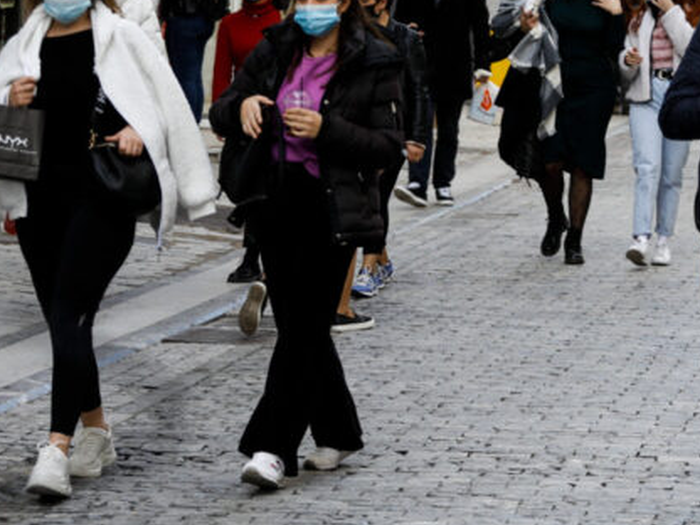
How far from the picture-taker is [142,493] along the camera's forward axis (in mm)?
7735

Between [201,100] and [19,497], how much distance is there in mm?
10995

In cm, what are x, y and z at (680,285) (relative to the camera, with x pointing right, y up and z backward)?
(184, -13, -1357)

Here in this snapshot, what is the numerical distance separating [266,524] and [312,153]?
140 cm

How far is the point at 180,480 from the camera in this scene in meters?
7.98

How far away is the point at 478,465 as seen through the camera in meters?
8.22

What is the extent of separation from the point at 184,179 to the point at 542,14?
6953mm

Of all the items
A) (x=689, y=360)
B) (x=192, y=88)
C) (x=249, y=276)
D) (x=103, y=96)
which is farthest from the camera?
(x=192, y=88)

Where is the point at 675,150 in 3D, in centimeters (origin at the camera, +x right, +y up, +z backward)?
(194, 67, -1455)

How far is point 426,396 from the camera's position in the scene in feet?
32.0

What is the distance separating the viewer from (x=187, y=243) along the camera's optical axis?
15.0 meters

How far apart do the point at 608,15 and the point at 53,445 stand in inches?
298

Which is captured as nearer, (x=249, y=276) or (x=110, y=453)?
(x=110, y=453)

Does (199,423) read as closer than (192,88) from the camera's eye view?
Yes

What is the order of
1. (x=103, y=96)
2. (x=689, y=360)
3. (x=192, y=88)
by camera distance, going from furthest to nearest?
(x=192, y=88) > (x=689, y=360) > (x=103, y=96)

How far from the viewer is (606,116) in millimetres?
14561

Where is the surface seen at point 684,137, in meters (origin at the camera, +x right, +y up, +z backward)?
(1.04, 0.39, -7.57)

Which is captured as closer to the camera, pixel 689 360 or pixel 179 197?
pixel 179 197

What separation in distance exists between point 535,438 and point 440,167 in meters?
9.40

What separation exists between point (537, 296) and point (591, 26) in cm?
222

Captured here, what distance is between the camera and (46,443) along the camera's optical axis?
814cm

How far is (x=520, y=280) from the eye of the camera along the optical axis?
13.7 m

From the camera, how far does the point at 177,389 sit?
32.4 feet
